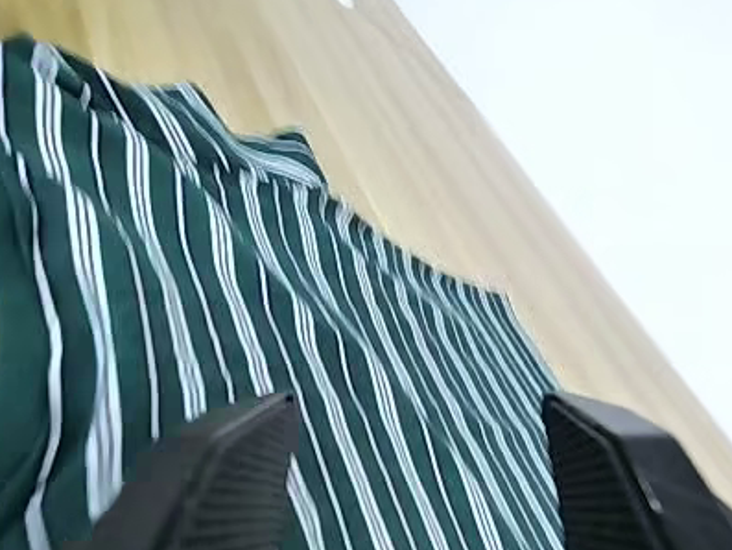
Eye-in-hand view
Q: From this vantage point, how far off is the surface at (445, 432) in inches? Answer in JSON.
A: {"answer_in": 11.3}
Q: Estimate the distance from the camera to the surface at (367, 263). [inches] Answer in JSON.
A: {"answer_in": 14.1}
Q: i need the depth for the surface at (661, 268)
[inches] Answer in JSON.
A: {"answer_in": 28.2}
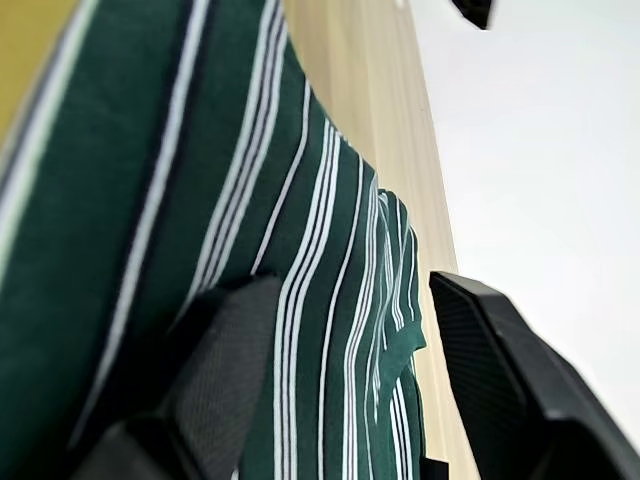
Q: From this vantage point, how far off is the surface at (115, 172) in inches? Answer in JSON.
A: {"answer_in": 2.8}
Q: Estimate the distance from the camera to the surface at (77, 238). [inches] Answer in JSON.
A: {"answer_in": 2.5}
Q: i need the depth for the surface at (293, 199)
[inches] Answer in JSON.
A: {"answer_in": 4.6}
